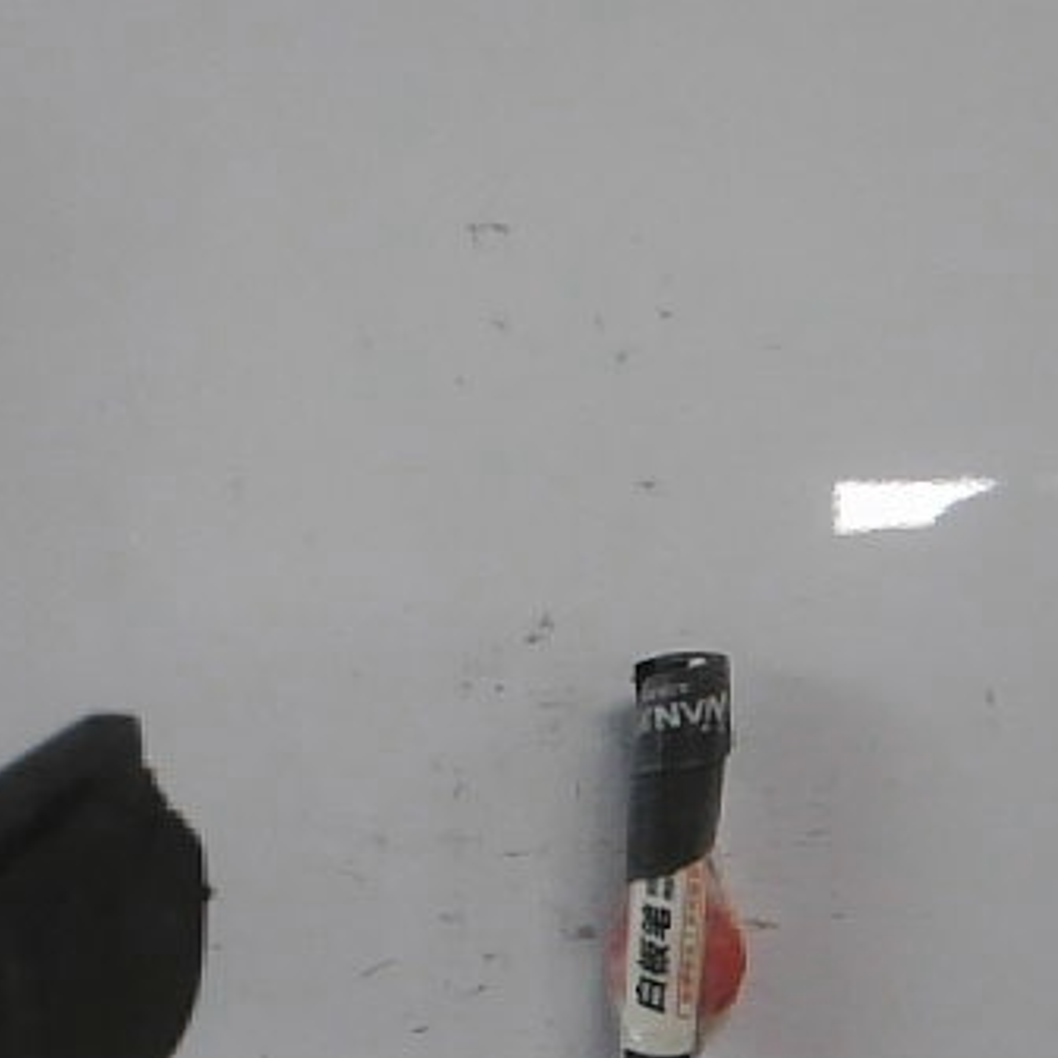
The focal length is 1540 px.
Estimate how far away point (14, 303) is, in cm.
36.0
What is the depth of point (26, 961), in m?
0.09
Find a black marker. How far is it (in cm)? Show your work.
Pixel: (684, 691)
Edges: (624, 976), (700, 981)
Apparent size = √((700 − 624)² + (981 − 976)²) = 76 px
Physical size ≈ 1.6 cm
Distance from the camera = focal length × physical size ÷ apparent size = 1540 × 1.6 ÷ 76 = 32.4 cm
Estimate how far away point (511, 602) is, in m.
0.35
